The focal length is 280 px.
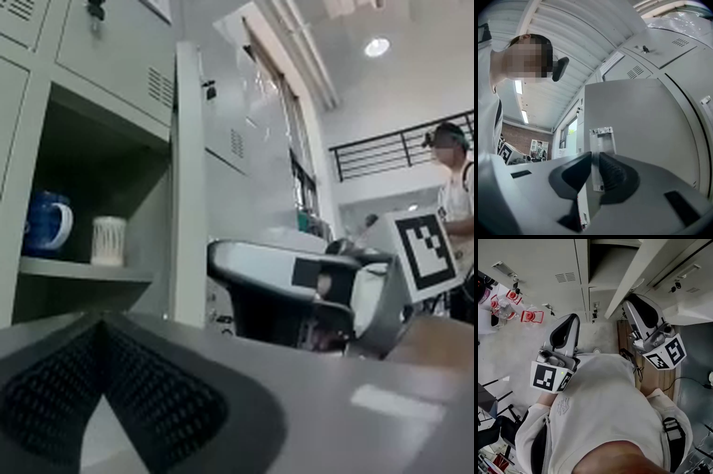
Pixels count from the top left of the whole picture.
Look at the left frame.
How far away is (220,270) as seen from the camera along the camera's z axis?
0.216 meters

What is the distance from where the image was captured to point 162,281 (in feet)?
1.516

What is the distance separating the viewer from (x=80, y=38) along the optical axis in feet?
0.928

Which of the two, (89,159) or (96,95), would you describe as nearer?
(96,95)

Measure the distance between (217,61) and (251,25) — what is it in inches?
169.15

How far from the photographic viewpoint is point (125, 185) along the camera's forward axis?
0.513 m

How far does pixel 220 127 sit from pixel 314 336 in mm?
508

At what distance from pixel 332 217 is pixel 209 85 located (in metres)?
5.894

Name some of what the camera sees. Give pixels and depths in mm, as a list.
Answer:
- white cup (106, 243): 401 mm
- blue mug (49, 225): 303 mm

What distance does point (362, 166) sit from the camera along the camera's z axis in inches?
255.69

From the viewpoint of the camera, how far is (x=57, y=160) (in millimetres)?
458

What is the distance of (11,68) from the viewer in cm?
19.8

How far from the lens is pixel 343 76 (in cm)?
596.0

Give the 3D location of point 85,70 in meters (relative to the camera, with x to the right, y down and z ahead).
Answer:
(-0.183, -0.219, 0.292)

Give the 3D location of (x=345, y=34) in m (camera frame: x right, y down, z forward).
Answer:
(2.309, -3.498, 4.790)

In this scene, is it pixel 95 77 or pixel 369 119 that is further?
pixel 369 119

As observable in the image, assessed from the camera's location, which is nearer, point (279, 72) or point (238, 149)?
point (238, 149)

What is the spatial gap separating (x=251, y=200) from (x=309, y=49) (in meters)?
5.668
